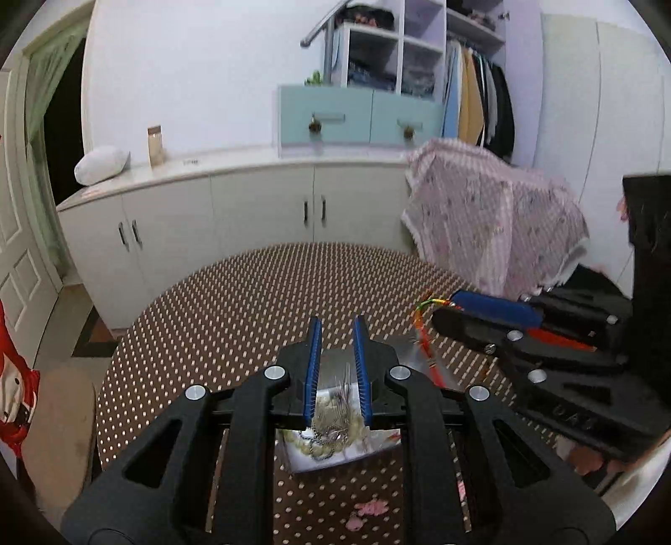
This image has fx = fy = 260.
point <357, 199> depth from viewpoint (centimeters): 101
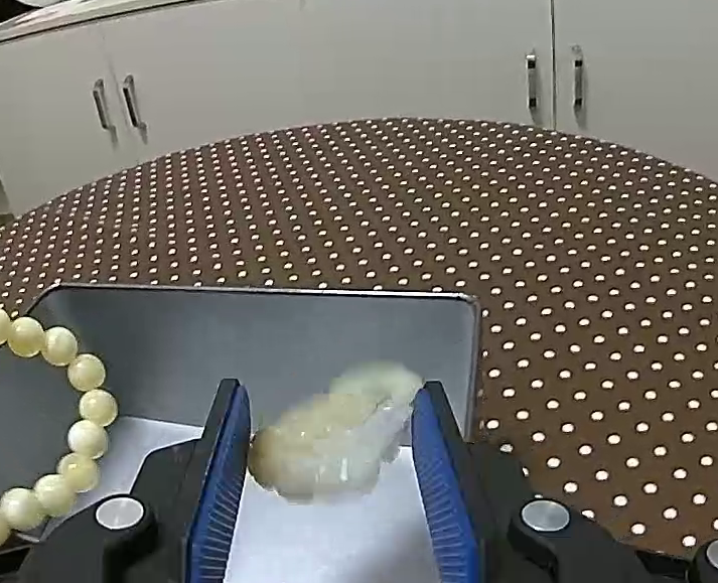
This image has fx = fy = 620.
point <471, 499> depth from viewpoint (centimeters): 9
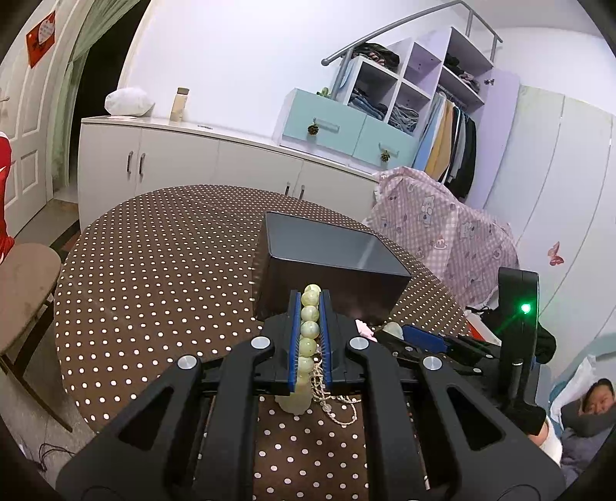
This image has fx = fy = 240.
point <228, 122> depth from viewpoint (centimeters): 124
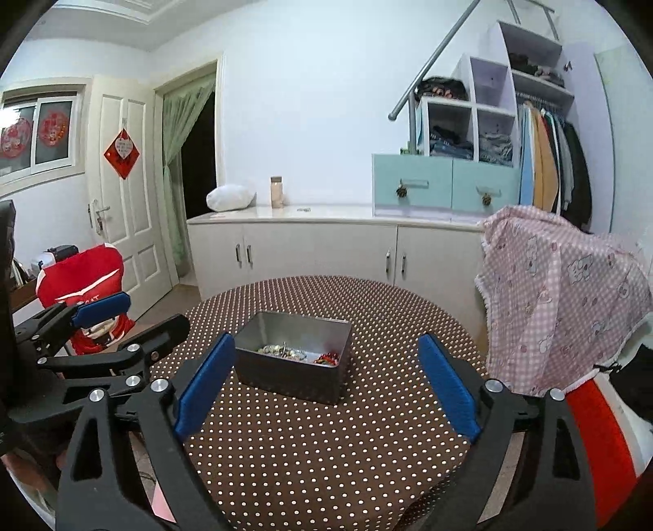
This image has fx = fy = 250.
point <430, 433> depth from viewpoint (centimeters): 22
